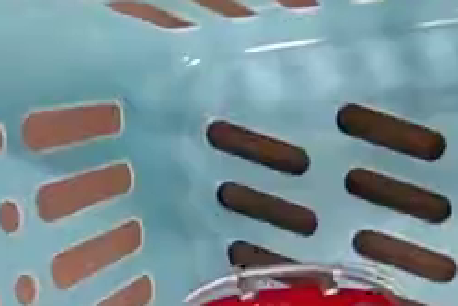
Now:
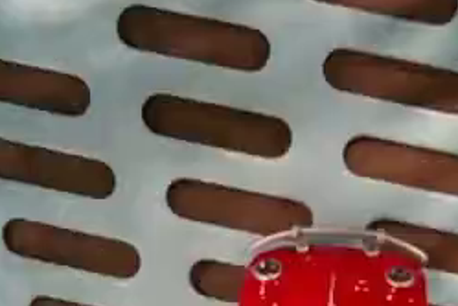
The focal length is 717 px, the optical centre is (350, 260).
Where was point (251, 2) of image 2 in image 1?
[436, 112]
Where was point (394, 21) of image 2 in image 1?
out of view
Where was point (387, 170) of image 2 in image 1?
out of view
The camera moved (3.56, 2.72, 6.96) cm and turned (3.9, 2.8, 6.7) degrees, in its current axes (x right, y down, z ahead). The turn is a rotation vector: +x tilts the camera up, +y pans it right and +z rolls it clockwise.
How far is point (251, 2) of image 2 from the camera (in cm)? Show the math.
Match in image 1: (436, 112)
Lens distortion: small
Corrected for the turn = (436, 112) rotated by (-3.9, -2.8, -6.7) degrees = (385, 156)
Disparity in y = 156 - 2 = 154 px
Pixels from centre = 156 - 260 = -104 px
Depth = (focal length * move down - pixels from centre * move ahead) / disparity = (717 * 2.72 - (-104) * 6.96) / 154 = (1950.24 - (-723.84)) / 154 = 2674.08 / 154 = 17.4 cm
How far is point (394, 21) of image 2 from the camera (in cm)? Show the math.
Match in image 1: out of view, so can't triangulate
Estimated depth ≈ 17.2 cm
